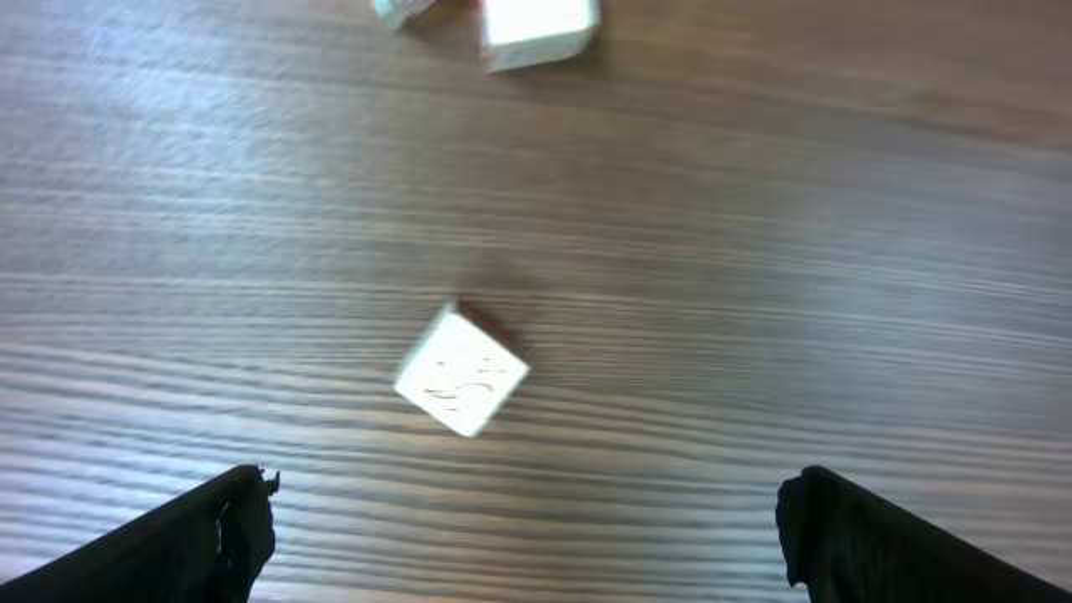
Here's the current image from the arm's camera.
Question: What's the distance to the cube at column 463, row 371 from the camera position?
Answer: 16.8 cm.

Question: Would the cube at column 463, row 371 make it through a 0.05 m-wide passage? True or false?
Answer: True.

